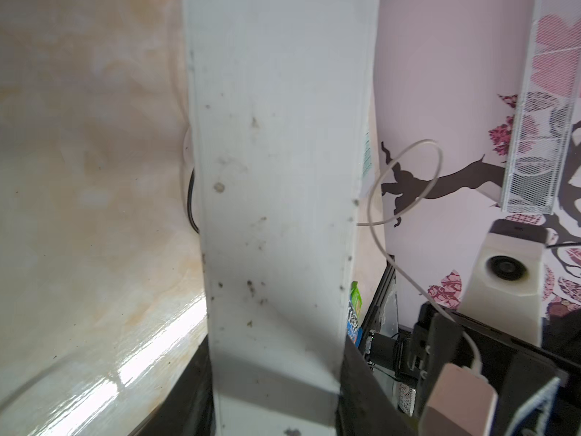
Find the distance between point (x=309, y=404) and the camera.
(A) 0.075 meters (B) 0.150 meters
A
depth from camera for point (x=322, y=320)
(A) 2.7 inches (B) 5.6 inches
A
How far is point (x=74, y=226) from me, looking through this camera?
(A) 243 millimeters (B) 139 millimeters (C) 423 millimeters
B
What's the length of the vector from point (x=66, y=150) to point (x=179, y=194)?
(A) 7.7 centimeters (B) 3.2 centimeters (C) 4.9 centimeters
A
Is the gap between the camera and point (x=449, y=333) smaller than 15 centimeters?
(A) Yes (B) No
B
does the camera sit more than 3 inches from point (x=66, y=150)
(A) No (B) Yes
B
